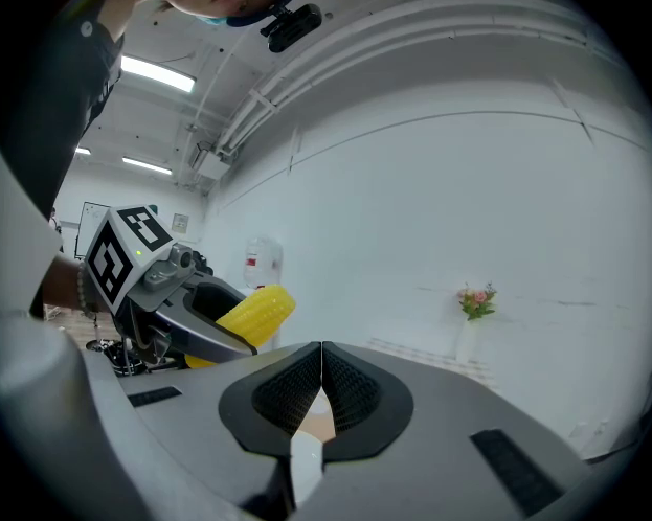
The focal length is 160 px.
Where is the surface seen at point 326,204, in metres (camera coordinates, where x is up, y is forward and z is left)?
(0.408, 1.113, 0.001)

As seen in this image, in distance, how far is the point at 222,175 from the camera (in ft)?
8.624

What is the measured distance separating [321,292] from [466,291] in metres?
0.812

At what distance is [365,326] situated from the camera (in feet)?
2.745

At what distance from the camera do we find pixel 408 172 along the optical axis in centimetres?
77.5

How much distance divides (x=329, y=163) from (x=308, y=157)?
31.5cm

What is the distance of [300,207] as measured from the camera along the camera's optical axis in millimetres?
1277

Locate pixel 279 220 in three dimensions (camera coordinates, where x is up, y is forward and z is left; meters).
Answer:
(0.381, 1.440, 0.435)

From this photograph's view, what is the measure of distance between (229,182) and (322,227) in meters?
2.818

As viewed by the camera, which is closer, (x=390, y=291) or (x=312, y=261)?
(x=390, y=291)

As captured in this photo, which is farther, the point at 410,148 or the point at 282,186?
the point at 282,186

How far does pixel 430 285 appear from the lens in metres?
0.665

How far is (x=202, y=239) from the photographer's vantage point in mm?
3562

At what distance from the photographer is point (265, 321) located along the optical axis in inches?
4.93

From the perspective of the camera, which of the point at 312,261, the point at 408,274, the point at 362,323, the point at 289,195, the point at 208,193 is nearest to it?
the point at 408,274

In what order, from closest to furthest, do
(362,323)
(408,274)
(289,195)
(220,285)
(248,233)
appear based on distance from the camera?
1. (220,285)
2. (408,274)
3. (362,323)
4. (289,195)
5. (248,233)

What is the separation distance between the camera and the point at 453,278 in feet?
1.981

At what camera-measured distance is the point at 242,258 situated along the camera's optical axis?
1.842 metres

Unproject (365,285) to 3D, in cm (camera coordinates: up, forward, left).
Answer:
(-13.9, 87.0, -22.4)

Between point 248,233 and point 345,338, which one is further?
point 248,233

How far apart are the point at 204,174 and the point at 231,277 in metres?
2.351

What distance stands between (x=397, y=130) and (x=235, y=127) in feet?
6.123

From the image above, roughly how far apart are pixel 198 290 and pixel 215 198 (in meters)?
4.282
